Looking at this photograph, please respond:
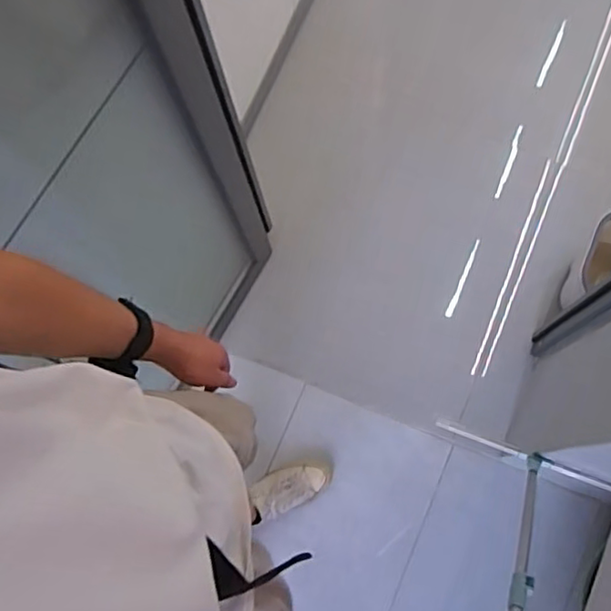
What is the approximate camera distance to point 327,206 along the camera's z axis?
81.16 inches

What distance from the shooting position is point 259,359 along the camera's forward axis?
1.713m

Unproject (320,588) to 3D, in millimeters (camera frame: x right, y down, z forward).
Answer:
(48, 785, 1668)

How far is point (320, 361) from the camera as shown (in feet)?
5.714

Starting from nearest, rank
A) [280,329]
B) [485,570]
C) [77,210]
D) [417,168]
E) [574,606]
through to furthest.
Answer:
1. [77,210]
2. [574,606]
3. [485,570]
4. [280,329]
5. [417,168]

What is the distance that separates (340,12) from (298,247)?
825 millimetres

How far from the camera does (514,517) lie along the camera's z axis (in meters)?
1.568

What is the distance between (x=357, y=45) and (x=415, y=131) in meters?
0.347

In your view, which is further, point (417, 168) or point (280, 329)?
point (417, 168)

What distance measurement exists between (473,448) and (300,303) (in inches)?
25.74

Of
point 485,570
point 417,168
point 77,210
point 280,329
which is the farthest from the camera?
point 417,168

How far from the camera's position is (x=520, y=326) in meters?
1.773

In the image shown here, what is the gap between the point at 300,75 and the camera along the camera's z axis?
2179mm

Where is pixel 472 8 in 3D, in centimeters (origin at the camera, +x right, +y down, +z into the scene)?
(56.1, -96.1, 211.1)

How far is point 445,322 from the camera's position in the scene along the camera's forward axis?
1.840m

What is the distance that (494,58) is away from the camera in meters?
2.126

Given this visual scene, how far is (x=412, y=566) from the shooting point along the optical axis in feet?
5.389

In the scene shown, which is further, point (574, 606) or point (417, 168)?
point (417, 168)

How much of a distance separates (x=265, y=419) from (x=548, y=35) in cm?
155.2

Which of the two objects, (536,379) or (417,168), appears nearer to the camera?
(536,379)

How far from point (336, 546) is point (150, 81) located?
1284 millimetres

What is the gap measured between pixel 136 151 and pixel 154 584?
27.18 inches

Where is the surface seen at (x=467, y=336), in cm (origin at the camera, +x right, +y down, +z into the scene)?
(49.1, 9.6, 182.1)
